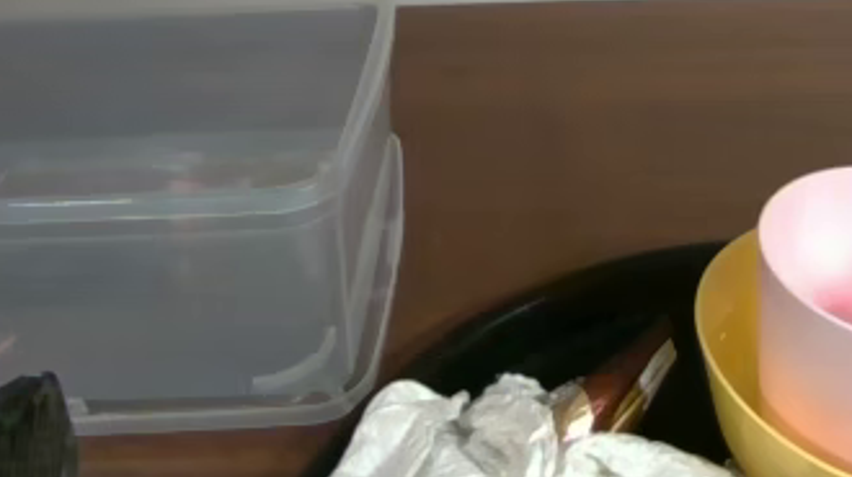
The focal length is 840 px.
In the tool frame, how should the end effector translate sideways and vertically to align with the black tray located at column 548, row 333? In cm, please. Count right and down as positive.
[2.5, 14.4]
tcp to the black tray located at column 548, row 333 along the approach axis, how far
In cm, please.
18.3
